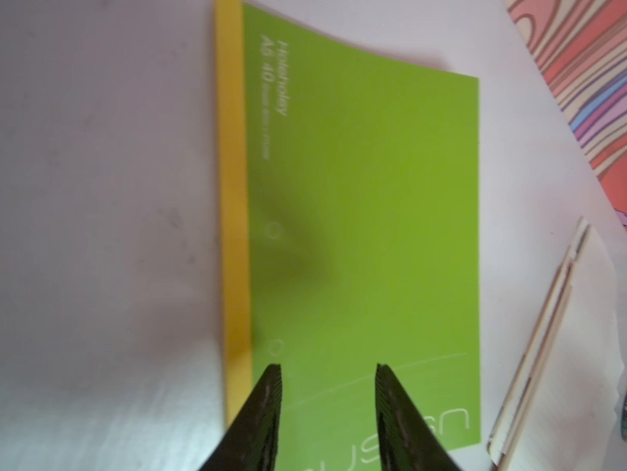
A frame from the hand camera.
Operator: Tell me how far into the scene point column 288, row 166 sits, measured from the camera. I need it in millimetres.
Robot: Maybe 115 millimetres.
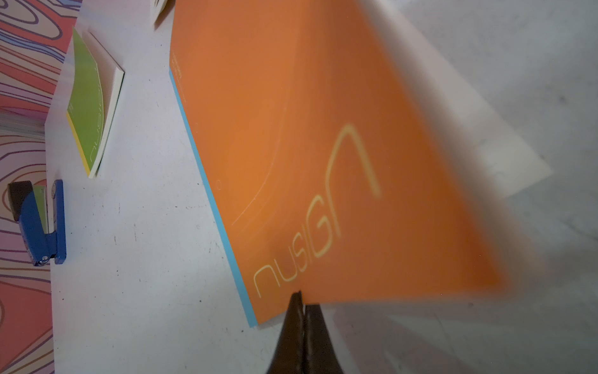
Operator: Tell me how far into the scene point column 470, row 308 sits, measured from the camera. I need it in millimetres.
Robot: Maybe 76 millimetres.
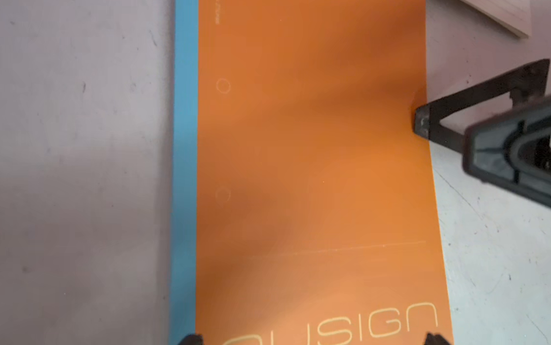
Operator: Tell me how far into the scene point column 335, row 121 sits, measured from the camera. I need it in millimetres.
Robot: Maybe 177 millimetres.
